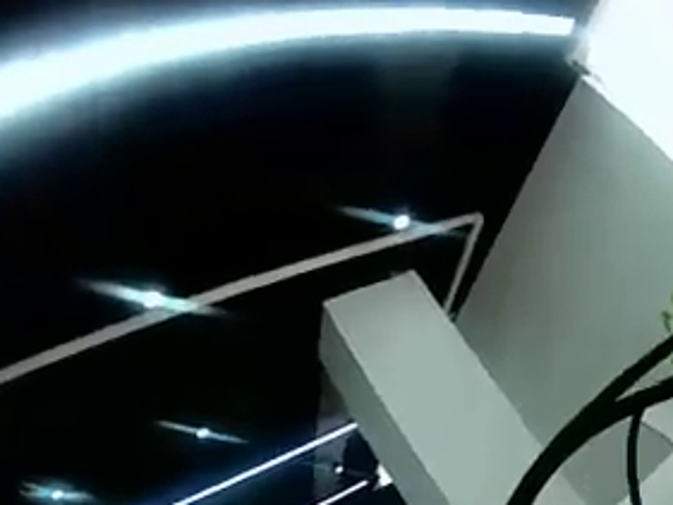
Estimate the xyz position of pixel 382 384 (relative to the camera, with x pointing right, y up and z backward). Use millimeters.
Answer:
(256, -786, -2967)

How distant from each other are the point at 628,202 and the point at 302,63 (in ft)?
6.312

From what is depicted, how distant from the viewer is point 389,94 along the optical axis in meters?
2.565

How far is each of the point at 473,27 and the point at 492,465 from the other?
7.650 ft

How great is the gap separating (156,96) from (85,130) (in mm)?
360

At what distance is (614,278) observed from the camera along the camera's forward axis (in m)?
2.711

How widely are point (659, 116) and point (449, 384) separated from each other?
6.623ft

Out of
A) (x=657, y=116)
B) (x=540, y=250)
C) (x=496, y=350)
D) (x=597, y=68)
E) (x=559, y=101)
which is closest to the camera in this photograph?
(x=657, y=116)

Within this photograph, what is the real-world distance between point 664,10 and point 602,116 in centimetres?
75.5

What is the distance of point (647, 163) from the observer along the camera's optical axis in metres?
2.337

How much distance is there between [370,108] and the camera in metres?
2.601

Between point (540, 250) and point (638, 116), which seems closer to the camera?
point (638, 116)

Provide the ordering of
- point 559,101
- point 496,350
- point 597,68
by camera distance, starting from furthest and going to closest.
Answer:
1. point 496,350
2. point 559,101
3. point 597,68

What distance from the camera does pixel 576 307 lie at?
307.3 centimetres

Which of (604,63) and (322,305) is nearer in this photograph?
(604,63)

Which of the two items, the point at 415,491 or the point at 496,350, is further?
the point at 496,350

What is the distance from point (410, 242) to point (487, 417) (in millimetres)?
1346

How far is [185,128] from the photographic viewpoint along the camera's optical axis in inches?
88.83

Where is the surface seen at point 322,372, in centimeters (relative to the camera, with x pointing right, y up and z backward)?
(-15.1, -103.3, -438.0)

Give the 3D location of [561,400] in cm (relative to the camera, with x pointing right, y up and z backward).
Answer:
(164.3, -111.6, -337.6)

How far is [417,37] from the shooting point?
234.8cm

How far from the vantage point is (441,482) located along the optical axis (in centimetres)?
254.9

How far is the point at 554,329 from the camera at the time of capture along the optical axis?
3.313 meters
